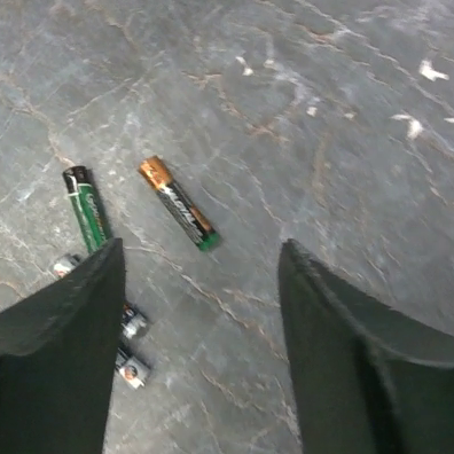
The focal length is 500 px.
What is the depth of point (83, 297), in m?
0.097
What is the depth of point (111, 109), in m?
0.211
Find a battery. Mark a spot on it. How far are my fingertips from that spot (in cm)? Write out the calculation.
Where the fingertips would meet: pixel (202, 247), depth ≈ 15.0 cm
Battery: pixel (154, 170), depth ≈ 19.8 cm
Forward = object depth - fingertip depth = 19.8 - 15.0 = 4.8 cm
Right of the fingertips ≈ -2.0 cm
Down from the fingertips ≈ -2.5 cm
Straight-line distance = √(forward² + right² + down²) = √(4.8² + (-2.0)² + (-2.5)²) = 5.8 cm
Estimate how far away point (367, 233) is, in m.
0.199
